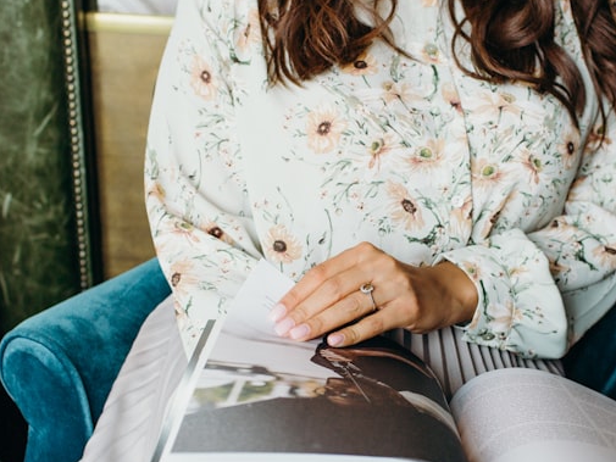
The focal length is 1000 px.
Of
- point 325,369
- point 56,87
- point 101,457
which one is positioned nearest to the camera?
point 325,369

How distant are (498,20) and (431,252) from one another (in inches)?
10.7

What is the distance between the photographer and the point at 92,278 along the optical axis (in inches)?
62.8

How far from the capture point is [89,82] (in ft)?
5.02

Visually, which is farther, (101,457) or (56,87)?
(56,87)

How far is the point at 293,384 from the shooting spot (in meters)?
0.73

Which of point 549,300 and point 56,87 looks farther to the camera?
point 56,87

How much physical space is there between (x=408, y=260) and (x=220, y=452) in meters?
0.52

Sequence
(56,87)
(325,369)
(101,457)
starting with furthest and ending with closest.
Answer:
(56,87) → (101,457) → (325,369)

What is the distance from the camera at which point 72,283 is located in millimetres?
1565

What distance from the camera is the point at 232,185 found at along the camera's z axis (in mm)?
1127

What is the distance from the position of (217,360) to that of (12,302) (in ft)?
2.91

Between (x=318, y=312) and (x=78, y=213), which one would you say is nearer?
(x=318, y=312)

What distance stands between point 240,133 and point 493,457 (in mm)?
513

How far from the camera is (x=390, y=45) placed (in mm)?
1114

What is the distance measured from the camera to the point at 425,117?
1103 mm

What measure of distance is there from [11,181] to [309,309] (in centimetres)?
75

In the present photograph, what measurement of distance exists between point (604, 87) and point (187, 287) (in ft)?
1.69

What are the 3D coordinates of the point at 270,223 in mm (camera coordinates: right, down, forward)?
(-41, -8, 1095)

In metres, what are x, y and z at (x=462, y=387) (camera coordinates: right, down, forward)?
(0.14, 0.14, 0.89)

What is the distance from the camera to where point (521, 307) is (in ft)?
3.47

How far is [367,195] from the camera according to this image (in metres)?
1.07

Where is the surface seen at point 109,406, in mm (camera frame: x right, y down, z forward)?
(-210, 186, 1062)
